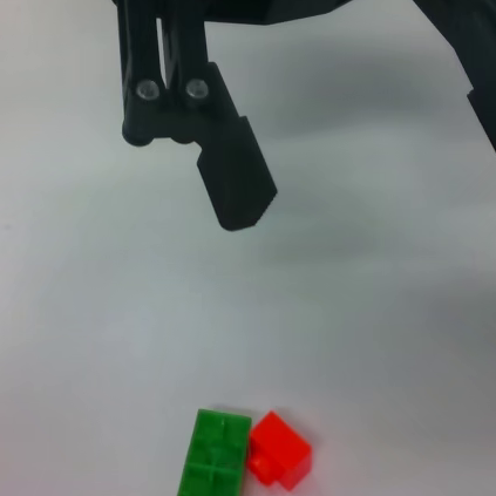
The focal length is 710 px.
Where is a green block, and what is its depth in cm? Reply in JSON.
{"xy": [213, 457], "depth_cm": 20.2}
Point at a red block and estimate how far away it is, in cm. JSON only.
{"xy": [278, 450], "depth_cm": 19.9}
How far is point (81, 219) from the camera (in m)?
0.275
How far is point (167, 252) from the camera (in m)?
0.262
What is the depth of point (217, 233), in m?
0.266
